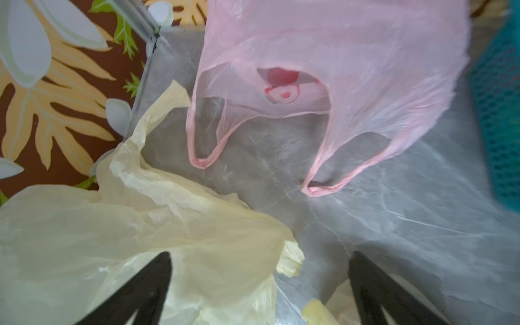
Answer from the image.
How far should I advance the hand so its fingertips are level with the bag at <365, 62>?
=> Roughly 18.8 cm ahead of the tips.
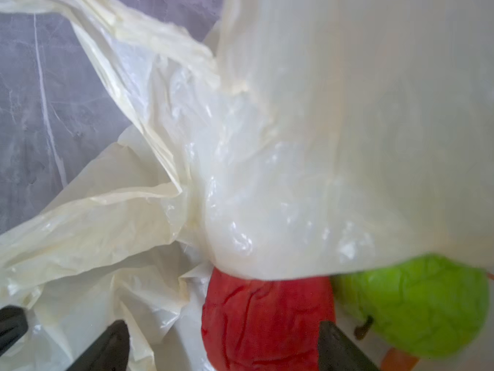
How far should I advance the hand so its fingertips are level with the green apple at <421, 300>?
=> Roughly 1.6 cm ahead of the tips.
